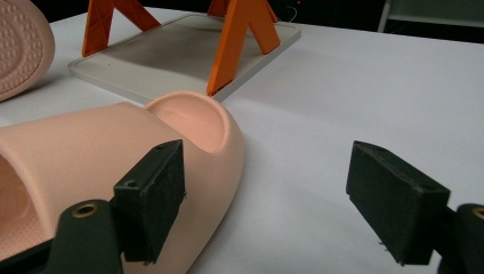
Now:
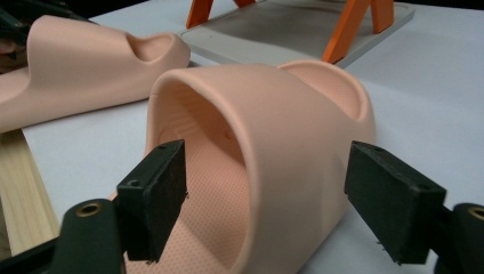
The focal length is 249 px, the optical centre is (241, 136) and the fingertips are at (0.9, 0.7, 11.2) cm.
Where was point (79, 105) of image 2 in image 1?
out of view
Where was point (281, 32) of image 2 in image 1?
[179, 57]
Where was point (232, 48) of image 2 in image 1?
[128, 76]
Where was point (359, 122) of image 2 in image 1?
[217, 153]
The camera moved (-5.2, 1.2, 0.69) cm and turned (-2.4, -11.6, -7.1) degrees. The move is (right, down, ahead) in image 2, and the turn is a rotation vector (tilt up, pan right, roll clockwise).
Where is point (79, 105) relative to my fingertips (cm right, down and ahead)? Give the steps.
Same point in image 1: out of view, so can't triangulate
Depth by eye ~ 24.6 cm
Right of the camera ~ -16.2 cm
Down from the camera ~ -3.1 cm
From the fingertips = (right, down, depth) - fingertips = (-16.2, -3.1, 24.6) - (0.9, 0.7, 11.2) = (-17.1, -3.8, 13.4) cm
If I closed now, would that point be between the fingertips? no
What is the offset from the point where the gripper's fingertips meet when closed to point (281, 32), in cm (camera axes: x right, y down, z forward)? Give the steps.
Same point in image 1: (179, 57)
Lens distortion: small
With the camera's turn undone = (179, 57) rotated by (2.4, 11.6, 7.1) degrees = (241, 44)
Parallax in x = 241 - 281 = -40 px
Pixels from centre = 241 - 241 = 0 px
Depth = (focal length * move right - pixels from centre * move ahead) / parallax = (249 * (-5.2) - 0 * 0.69) / (-40) = (-1294.8 - 0) / (-40) = -1294.8 / (-40) = 32.4 cm
Right of the camera ~ 5.2 cm
Down from the camera ~ -13.7 cm
From the fingertips = (right, down, depth) - fingertips = (5.2, -13.7, 32.4) - (0.9, 0.7, 11.2) = (4.3, -14.4, 21.2) cm
If I closed now, would that point be between the fingertips? no
